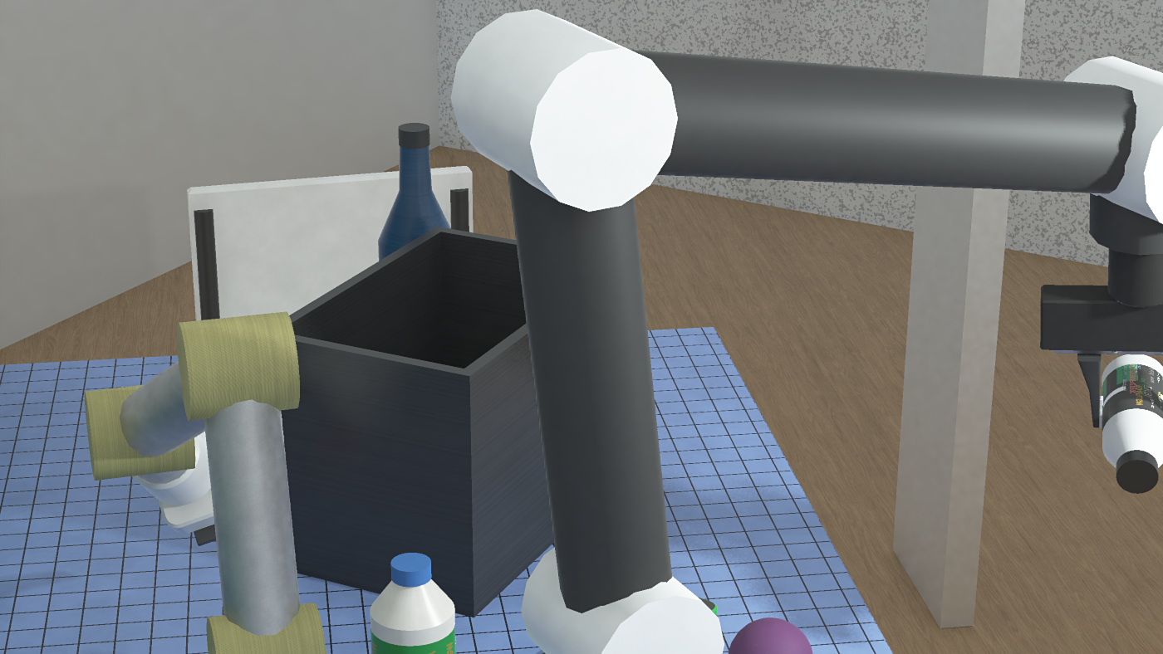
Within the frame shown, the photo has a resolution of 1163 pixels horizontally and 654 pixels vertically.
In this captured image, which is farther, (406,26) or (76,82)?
(406,26)

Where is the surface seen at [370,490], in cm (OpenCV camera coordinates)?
(-17.7, 13.7, 179.2)

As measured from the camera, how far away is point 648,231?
5.48 meters

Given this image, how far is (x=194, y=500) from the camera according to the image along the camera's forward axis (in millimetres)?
1697

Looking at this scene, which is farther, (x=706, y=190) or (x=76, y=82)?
(x=706, y=190)

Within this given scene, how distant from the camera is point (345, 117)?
18.787 feet

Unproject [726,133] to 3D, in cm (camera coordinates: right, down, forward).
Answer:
(8.7, -11.7, 129.4)

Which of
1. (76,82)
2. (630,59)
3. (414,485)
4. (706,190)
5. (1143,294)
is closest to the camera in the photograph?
(630,59)

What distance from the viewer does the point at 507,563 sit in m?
1.83

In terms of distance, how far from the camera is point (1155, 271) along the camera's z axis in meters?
1.52

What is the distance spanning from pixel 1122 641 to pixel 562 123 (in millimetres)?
2623

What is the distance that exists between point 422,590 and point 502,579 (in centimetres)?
23.6

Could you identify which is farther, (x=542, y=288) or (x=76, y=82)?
(x=76, y=82)

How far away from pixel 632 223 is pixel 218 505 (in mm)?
353

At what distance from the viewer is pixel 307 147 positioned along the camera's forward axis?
5.60 meters

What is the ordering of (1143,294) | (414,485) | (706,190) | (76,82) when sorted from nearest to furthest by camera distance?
(1143,294) < (414,485) < (76,82) < (706,190)

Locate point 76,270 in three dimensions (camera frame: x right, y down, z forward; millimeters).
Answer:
(-1156, -130, 4913)

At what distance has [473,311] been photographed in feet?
6.69

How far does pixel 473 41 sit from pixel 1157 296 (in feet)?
1.82

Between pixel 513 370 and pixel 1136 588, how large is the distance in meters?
2.27

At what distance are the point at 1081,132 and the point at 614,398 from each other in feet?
1.21

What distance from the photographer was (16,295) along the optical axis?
187.21 inches

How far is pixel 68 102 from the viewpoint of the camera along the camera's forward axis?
15.691 feet
